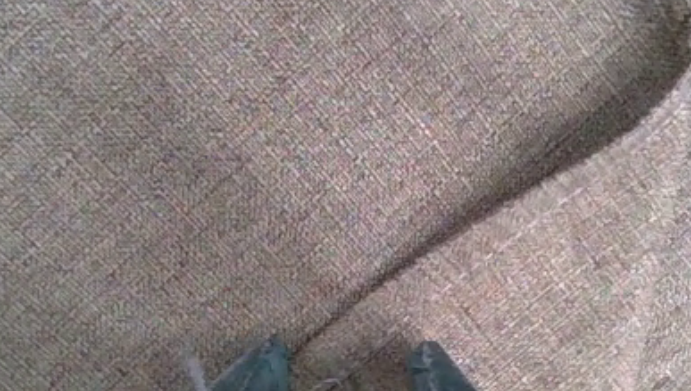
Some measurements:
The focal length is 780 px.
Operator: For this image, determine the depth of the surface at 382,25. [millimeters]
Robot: 145 millimeters
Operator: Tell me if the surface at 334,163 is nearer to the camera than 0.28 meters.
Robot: yes
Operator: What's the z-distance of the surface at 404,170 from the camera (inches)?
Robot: 5.9 inches
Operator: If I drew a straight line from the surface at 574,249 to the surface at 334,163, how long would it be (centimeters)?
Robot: 5.4 centimeters
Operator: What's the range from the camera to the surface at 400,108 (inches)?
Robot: 5.8 inches
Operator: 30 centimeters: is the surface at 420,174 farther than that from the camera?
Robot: no
